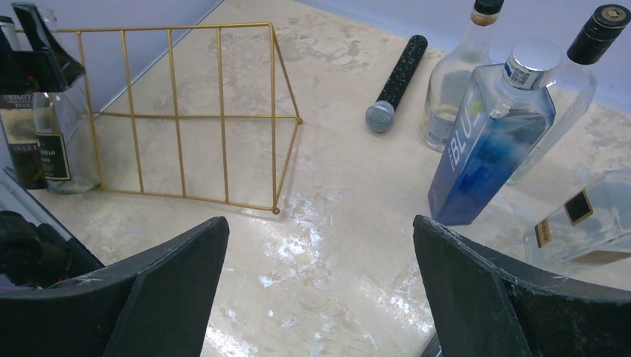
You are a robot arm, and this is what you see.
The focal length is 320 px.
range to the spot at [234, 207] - 22.2 in
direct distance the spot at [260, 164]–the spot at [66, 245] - 14.3 in
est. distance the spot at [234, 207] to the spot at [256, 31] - 17.6 in
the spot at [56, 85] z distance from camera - 16.0 in
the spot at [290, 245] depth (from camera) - 20.4 in
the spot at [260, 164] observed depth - 23.4 in
